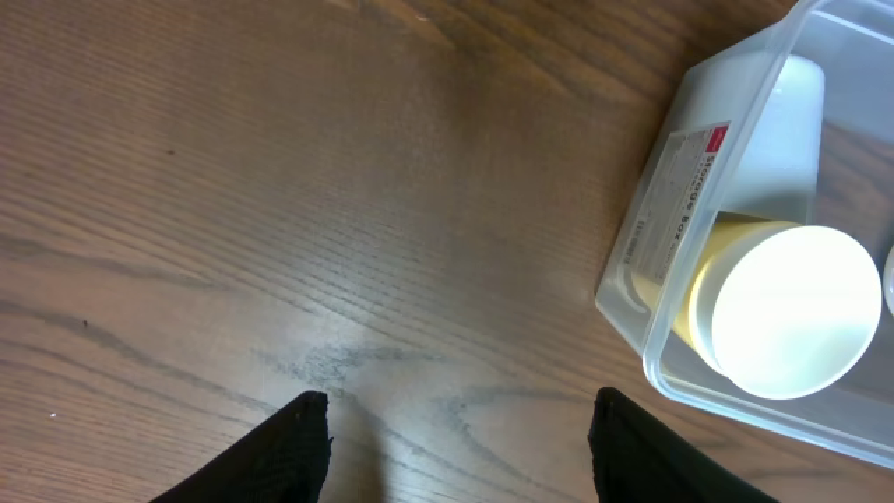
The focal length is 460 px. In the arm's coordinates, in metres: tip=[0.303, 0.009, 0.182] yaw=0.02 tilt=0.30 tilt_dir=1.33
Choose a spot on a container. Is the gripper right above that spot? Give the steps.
Container: pixel (836, 32)
Where the gripper would land: (424, 256)
Gap right in the picture ≈ 0.181 m
Gap up in the picture ≈ 0.114 m
Picture right, in the arm's axes = (cos(yaw), sin(yaw)) = (cos(0.02), sin(0.02)) = (1.000, 0.020)
Picture up, in the arm's axes = (-sin(yaw), cos(yaw)) = (-0.020, 1.000)
Move = gap right · picture right + gap up · picture up = 0.181 · (1.000, 0.020) + 0.114 · (-0.020, 1.000) = (0.179, 0.118) m
Target = tip + move = (0.303, 0.009) + (0.179, 0.118) = (0.482, 0.127) m
Length of the move = √(0.179² + 0.118²) = 0.214 m
Lined up (within 0.02 m)? 0.214 ≥ 0.02, so no
